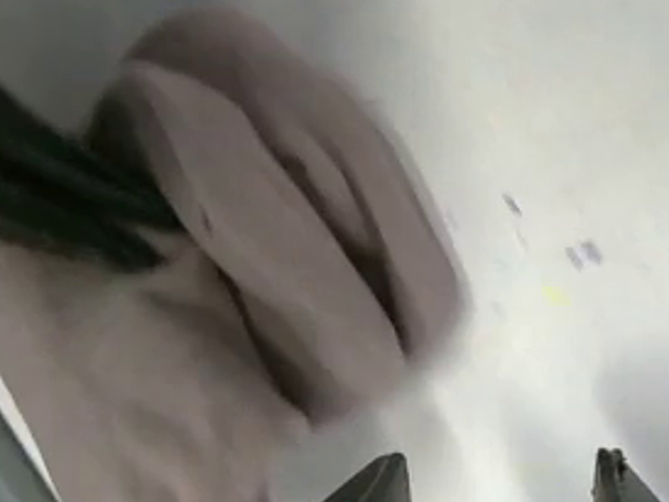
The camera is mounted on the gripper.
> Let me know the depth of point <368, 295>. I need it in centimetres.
19.3 cm.
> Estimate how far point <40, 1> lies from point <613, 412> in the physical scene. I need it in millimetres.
146 mm.
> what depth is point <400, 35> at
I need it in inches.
7.1 in.
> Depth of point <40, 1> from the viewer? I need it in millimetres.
222 mm.
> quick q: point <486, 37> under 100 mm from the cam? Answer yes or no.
No.
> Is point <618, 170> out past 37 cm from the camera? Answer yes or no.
No.
